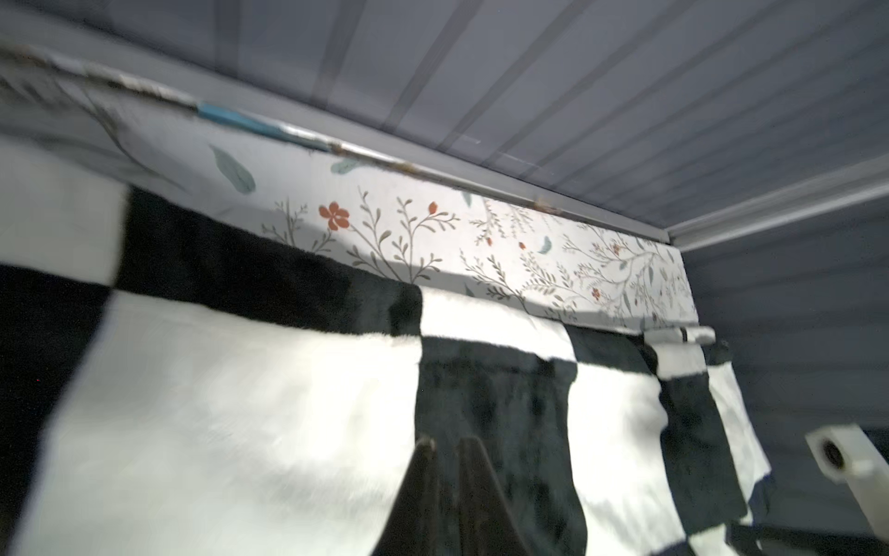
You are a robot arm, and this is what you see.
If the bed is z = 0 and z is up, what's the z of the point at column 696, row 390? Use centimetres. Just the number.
3.9
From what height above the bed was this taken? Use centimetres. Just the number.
18.8
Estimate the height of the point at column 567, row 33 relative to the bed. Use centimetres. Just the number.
10.9
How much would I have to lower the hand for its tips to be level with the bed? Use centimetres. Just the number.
10.1
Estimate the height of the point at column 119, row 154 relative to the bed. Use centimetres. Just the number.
0.0
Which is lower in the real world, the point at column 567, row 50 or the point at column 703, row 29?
point at column 567, row 50
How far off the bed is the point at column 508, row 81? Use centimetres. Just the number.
6.4
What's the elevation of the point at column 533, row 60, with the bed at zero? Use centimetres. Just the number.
8.4
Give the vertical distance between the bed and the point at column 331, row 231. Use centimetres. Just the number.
0.0
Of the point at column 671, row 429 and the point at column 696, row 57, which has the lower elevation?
point at column 671, row 429
